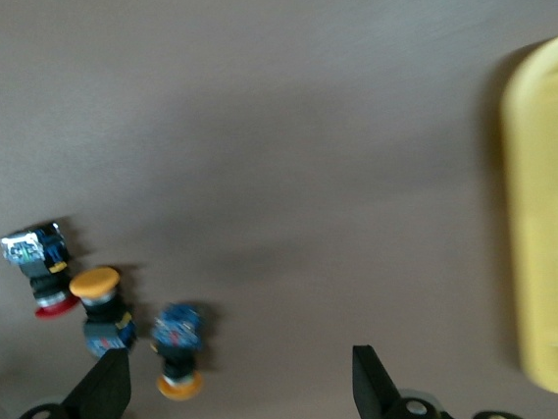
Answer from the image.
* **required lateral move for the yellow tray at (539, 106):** Right.
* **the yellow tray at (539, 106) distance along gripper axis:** 94 millimeters.
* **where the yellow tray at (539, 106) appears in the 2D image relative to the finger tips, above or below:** Above.
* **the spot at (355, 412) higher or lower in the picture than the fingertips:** Lower.
